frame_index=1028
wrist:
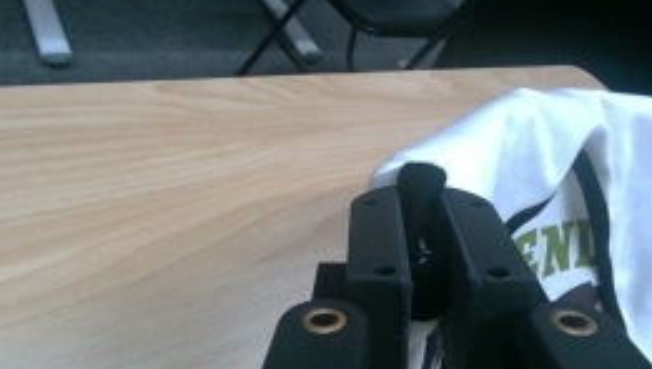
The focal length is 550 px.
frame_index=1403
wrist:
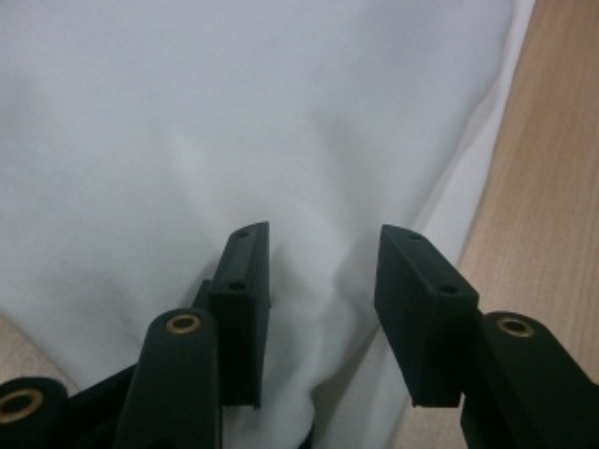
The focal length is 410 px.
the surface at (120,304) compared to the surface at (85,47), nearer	the surface at (120,304)
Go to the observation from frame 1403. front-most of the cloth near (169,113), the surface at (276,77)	the cloth near (169,113)
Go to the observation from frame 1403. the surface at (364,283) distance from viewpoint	101 millimetres
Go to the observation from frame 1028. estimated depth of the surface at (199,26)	1717 millimetres
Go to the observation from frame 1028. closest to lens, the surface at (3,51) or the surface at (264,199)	the surface at (264,199)
